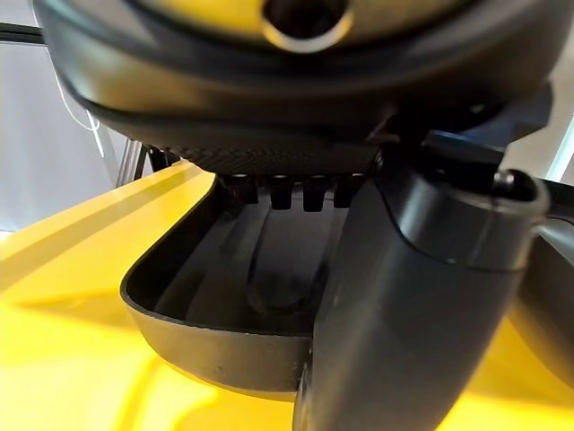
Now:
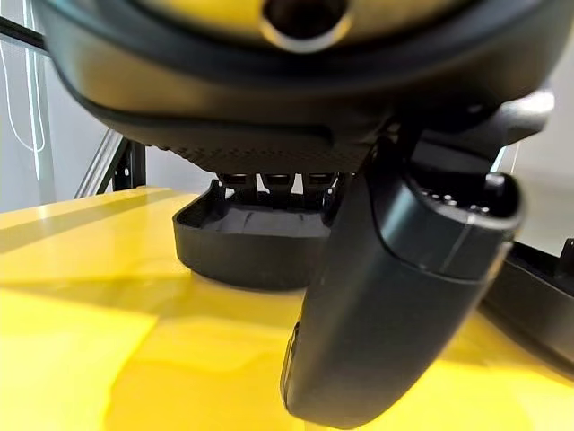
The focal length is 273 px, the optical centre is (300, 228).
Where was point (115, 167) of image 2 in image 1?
[147, 149]
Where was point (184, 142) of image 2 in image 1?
on the gripper
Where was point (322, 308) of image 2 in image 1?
on the gripper
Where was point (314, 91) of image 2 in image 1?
on the gripper
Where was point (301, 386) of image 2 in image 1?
on the gripper
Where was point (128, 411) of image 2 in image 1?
out of view
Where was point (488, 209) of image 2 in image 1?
on the gripper
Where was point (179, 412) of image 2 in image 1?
out of view
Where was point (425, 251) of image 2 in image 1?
on the gripper
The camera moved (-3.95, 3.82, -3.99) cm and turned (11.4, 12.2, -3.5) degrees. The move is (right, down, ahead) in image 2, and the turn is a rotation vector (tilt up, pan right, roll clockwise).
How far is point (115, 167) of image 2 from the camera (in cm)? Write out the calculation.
In image 1: (147, 149)
Lens distortion: small
Without the rotation = (147, 149) rotated by (-11.4, -12.2, 3.5) degrees = (73, 186)
Shift in x = 73 - 115 = -42 px
Pixels from centre = 73 - 300 = -227 px
Depth = (focal length * move right - pixels from centre * move ahead) / shift = (273 * (-3.95) - (-227) * (-3.99)) / (-42) = (-1078.35 - 905.73) / (-42) = -1984.08 / (-42) = 47.2 cm
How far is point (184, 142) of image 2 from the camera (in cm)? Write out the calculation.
In image 1: it moves with the camera, so can't triangulate
Depth ~ 6.2 cm
